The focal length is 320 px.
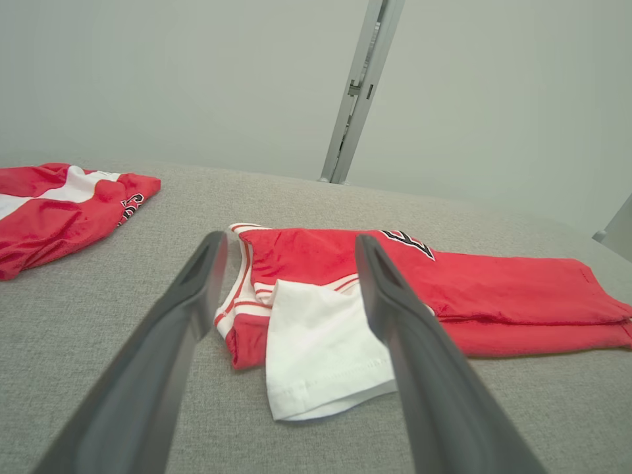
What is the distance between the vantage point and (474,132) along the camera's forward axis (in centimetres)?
90.2

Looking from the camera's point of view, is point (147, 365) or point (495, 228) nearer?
point (147, 365)

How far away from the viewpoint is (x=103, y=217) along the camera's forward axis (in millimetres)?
269

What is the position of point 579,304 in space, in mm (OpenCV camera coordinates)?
(280, 72, 366)

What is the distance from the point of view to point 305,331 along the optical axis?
0.229m

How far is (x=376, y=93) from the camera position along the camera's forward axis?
79.9 cm

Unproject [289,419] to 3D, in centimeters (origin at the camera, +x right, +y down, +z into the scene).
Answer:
(-1.6, 11.0, 19.5)

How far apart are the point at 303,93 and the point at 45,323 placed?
28.01 inches

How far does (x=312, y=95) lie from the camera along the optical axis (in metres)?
0.768

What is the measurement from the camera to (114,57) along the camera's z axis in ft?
2.056

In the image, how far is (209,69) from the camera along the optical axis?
0.685 m

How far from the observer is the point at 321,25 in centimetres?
69.0

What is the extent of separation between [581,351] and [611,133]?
3.182 ft

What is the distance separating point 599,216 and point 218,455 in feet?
4.611

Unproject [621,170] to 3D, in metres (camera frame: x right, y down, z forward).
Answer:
(0.942, -0.207, 1.049)

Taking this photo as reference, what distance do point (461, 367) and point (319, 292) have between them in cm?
17.8

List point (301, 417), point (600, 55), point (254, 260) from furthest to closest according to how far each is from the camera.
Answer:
1. point (600, 55)
2. point (254, 260)
3. point (301, 417)

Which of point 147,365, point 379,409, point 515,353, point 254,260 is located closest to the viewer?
point 147,365

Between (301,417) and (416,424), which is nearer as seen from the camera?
(416,424)

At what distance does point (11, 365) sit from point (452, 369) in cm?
23.7

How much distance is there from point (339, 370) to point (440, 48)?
0.819 metres

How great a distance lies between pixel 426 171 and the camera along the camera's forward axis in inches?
37.11

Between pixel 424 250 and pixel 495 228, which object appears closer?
pixel 424 250
